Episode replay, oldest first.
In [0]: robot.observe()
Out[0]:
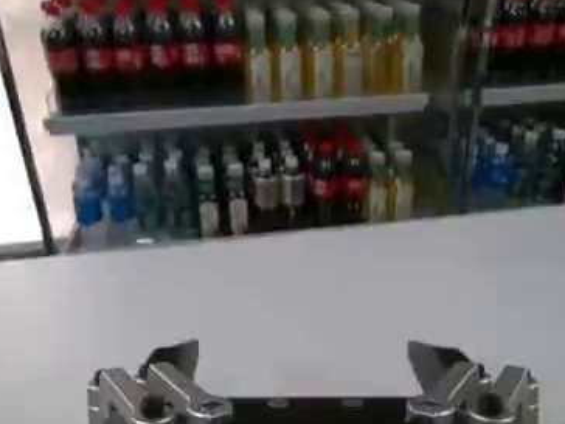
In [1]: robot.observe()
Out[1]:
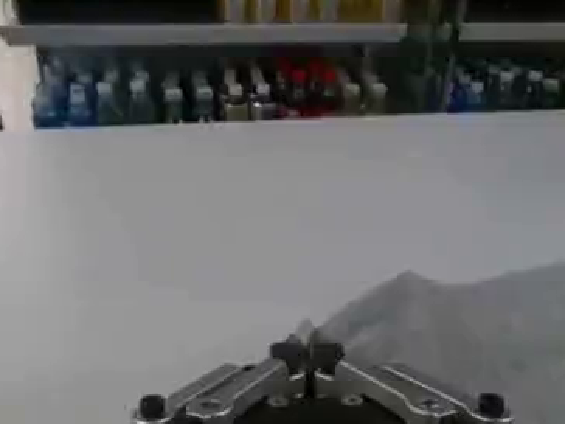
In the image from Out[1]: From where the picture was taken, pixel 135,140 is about 40.9 centimetres away.
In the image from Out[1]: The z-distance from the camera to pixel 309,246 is 29.3 centimetres.
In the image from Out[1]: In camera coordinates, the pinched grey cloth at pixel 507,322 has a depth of 24.2 centimetres.
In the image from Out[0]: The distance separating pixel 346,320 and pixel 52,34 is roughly 101.4 centimetres.
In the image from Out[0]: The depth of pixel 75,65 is 111.0 centimetres.
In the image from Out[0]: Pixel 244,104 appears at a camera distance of 118.0 centimetres.
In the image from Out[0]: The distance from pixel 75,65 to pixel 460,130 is 87.6 centimetres.
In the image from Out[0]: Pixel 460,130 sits 119.7 centimetres from the camera.
